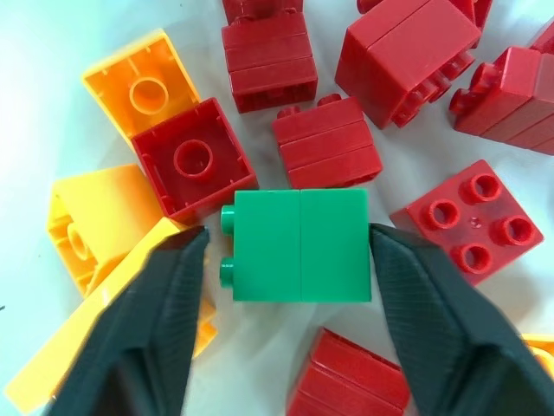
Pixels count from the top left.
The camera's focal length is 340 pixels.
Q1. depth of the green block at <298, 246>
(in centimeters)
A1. 9.7

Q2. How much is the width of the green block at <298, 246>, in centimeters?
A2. 3.9

